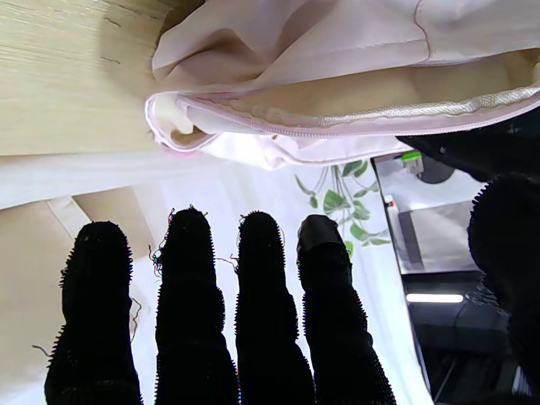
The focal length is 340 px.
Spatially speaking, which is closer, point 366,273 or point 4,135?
point 4,135

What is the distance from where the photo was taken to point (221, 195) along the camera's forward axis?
2.290 feet

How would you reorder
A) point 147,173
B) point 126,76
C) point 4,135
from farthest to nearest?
point 147,173, point 4,135, point 126,76

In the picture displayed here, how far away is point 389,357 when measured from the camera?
3.624ft

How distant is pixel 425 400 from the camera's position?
1.167 metres

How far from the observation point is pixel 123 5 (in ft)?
0.658

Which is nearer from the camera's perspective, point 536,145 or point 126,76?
point 536,145

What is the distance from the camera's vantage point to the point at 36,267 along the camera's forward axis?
42.4cm

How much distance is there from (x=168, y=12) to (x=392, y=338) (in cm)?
117.2

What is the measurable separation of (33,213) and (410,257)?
131.69 inches

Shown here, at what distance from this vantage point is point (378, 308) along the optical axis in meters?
1.108

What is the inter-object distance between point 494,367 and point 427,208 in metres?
1.797

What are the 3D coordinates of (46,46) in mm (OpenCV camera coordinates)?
(-146, -102, 218)

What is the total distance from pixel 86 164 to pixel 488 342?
4102 millimetres

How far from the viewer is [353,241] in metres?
1.096

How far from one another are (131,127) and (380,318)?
991mm

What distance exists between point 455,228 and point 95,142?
3.256 meters

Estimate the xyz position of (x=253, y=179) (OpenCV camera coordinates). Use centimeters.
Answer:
(-3.8, -5.5, 79.7)

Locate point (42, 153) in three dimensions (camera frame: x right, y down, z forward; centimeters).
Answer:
(-27.4, -5.9, 40.4)

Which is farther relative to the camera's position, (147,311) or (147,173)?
(147,173)

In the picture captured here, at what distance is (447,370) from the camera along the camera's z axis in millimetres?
3544

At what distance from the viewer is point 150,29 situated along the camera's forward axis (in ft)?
0.760

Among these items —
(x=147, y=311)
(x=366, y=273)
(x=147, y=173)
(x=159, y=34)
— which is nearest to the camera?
(x=159, y=34)
